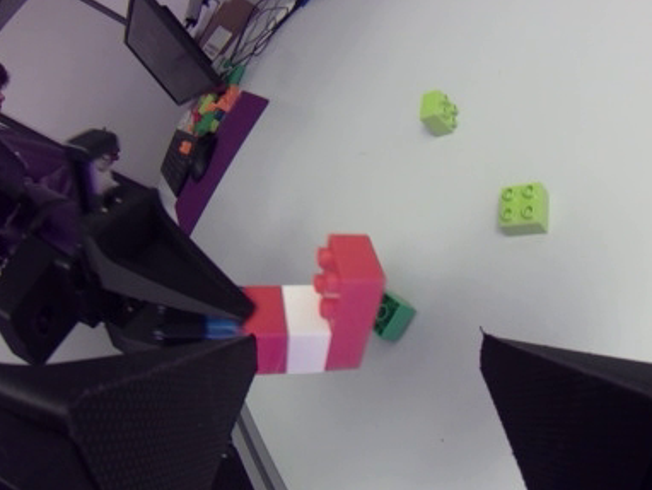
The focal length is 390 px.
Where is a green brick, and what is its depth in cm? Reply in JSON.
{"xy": [523, 198], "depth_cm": 25.6}
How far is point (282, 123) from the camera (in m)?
0.630
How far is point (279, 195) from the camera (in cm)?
53.7
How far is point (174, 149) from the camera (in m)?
1.101
